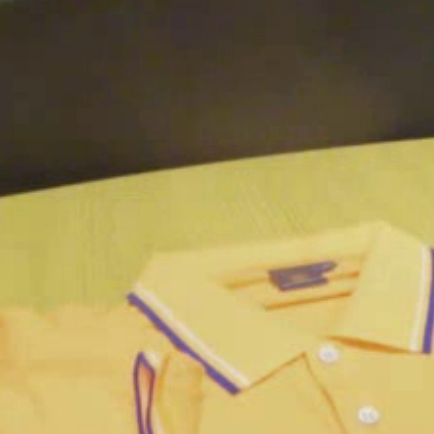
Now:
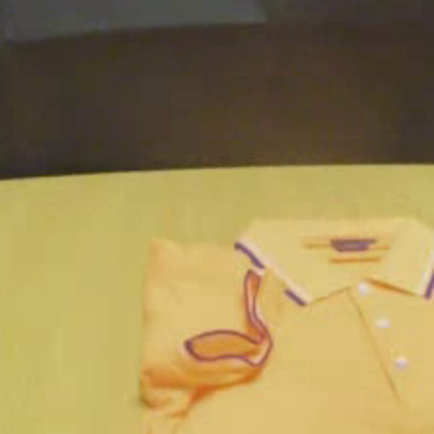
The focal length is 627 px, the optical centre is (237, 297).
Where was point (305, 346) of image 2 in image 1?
out of view
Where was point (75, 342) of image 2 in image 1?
out of view
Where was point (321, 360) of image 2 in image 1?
out of view
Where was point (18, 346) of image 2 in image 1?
out of view
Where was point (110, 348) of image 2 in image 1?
out of view
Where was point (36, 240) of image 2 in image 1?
out of view
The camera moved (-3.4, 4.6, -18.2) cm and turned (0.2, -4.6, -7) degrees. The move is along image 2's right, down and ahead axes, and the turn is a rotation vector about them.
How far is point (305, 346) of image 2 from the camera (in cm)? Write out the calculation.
In image 1: out of view, so can't triangulate
Depth ≈ 43.4 cm
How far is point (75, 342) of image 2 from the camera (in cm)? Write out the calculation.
In image 1: out of view, so can't triangulate
Depth ≈ 44.9 cm
